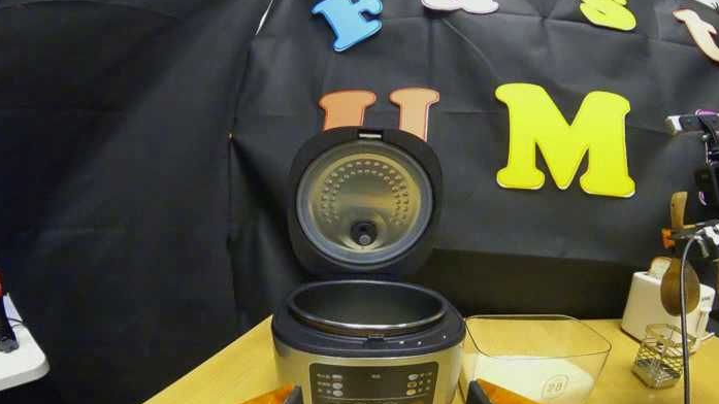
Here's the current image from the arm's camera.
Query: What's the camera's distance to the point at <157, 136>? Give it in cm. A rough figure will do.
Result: About 75 centimetres from the camera.
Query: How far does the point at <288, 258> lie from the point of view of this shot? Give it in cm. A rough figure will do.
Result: Looks like 87 centimetres.
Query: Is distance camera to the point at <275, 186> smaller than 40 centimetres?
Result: nope
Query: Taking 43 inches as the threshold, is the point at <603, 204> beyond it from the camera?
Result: nope
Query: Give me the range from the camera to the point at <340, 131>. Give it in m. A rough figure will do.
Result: It's roughly 0.41 metres from the lens.
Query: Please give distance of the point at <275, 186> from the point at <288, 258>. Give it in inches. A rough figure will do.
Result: Just about 9 inches.
